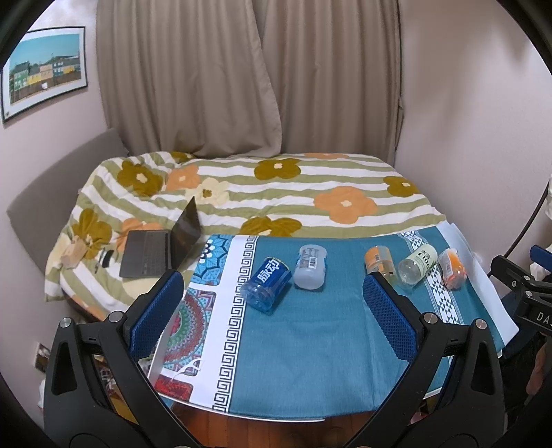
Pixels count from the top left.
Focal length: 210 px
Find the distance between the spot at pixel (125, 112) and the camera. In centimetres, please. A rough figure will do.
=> Around 115 centimetres.
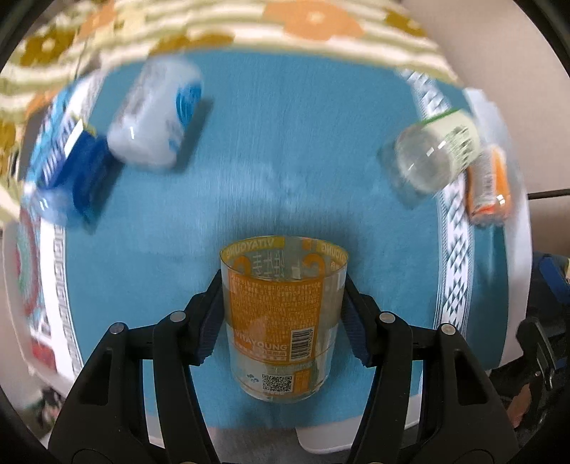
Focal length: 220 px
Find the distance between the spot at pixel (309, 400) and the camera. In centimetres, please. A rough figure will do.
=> Around 16 centimetres.
